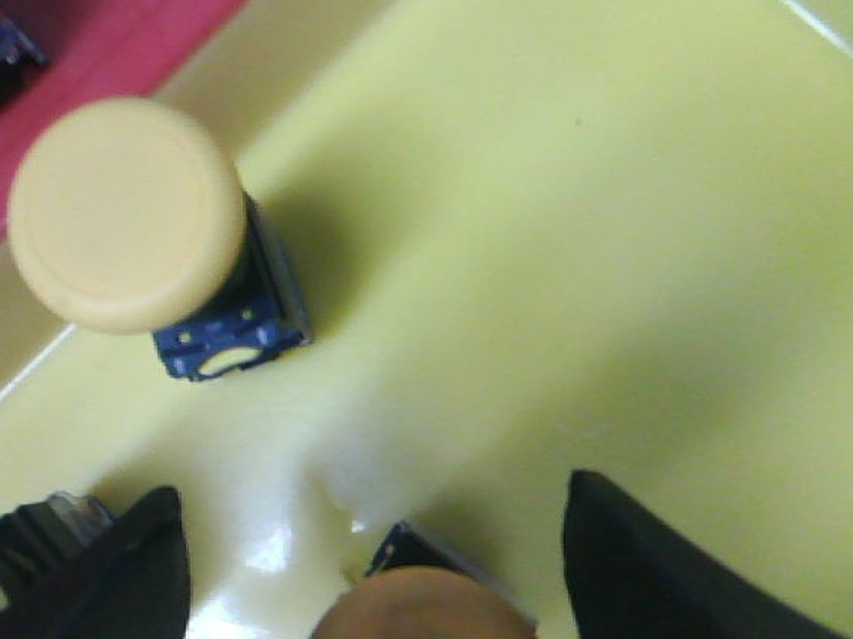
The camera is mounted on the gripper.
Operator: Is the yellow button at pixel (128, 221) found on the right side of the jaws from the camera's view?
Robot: No.
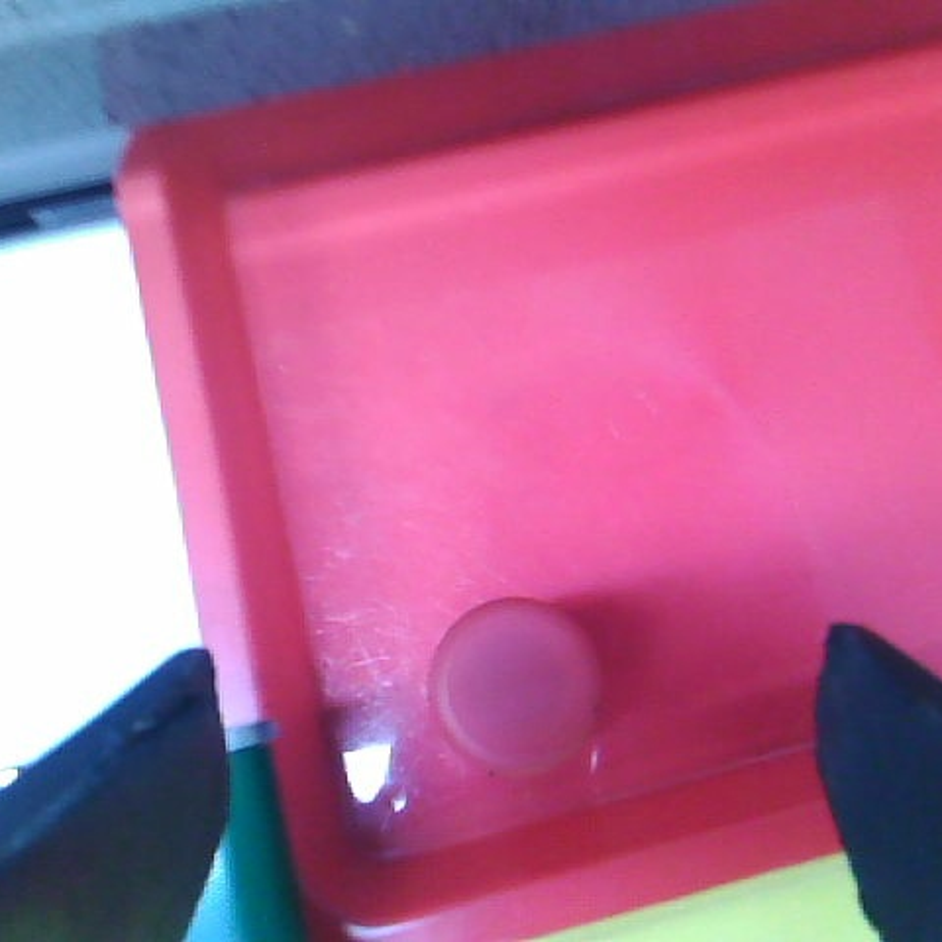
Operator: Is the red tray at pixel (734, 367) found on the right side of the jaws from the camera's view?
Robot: Yes.
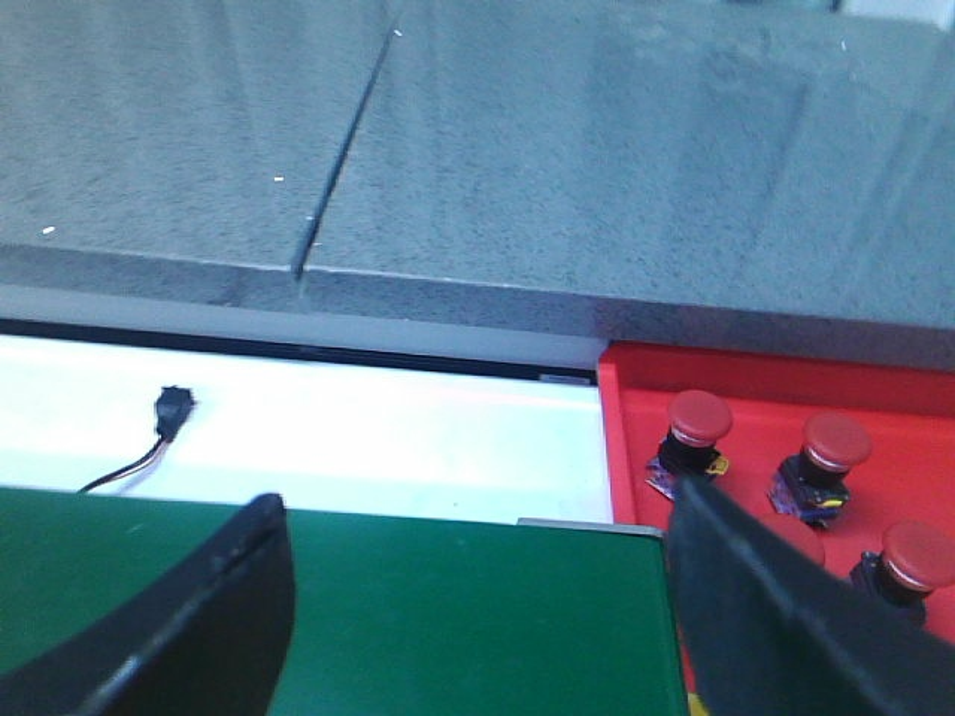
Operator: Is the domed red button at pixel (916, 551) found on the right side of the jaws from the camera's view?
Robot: Yes.
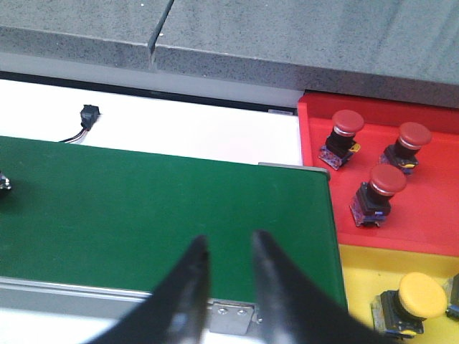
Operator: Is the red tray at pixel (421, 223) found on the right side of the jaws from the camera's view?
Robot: Yes.
